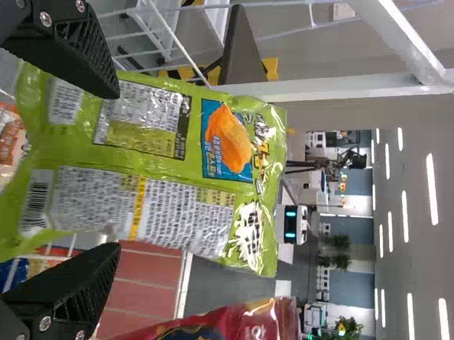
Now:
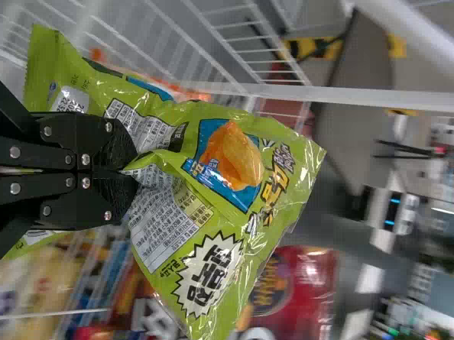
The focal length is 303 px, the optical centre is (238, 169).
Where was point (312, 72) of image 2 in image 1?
hidden
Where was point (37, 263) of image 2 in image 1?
out of view
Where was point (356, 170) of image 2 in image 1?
hidden
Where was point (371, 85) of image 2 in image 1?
hidden
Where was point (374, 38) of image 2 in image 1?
[250, 62]
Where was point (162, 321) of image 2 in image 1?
out of view
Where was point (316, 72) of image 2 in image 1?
hidden
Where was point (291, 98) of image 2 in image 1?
hidden
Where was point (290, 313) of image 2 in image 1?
out of view
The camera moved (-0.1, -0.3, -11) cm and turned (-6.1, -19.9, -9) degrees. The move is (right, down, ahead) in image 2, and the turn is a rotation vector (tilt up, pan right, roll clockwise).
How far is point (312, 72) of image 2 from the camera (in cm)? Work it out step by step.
In image 1: hidden, so can't triangulate
Estimated depth ~ 192.0 cm
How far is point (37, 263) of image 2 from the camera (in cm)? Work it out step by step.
In image 1: out of view, so can't triangulate
Estimated depth ~ 38.3 cm
